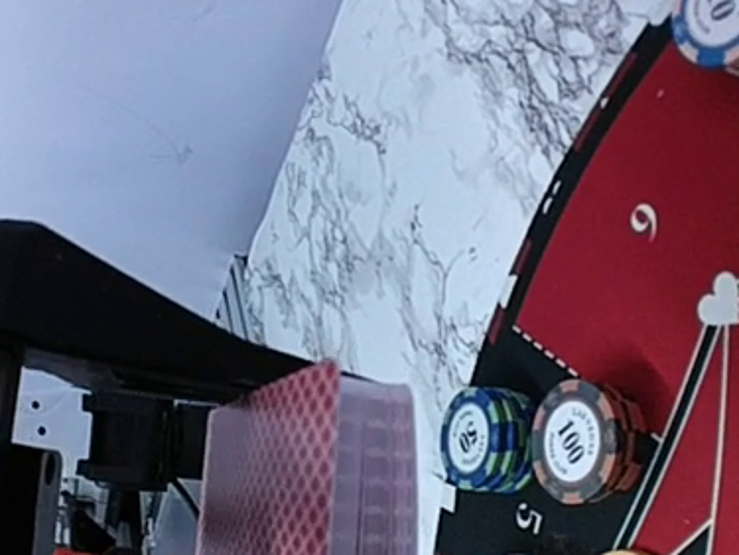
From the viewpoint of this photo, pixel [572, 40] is 26.1 centimeters away.
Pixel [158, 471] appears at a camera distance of 46.9 centimeters.
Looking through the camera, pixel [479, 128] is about 31.8 centimeters away.
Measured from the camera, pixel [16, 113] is 55.0 centimeters away.
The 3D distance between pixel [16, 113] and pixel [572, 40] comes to 50.1 centimeters.
